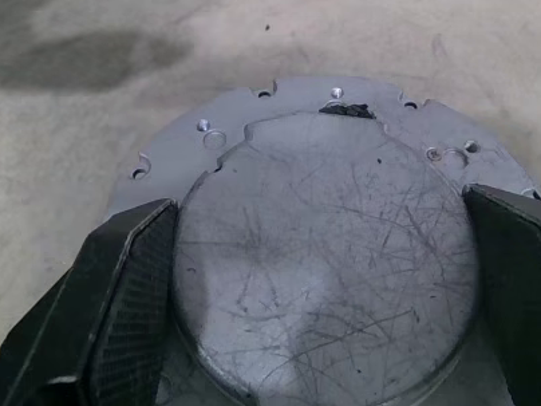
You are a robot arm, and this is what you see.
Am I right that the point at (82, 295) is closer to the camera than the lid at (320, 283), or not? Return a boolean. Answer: true
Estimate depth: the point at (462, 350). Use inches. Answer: It's about 3.6 in away.
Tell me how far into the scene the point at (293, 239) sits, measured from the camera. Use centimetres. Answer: Its depth is about 9.8 cm.
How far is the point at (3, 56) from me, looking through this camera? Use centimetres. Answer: It's roughly 19.1 cm from the lens.
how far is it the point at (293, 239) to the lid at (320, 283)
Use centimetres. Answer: Straight line: 1.0 cm.
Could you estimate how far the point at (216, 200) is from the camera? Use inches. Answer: Somewhere near 4.1 in.
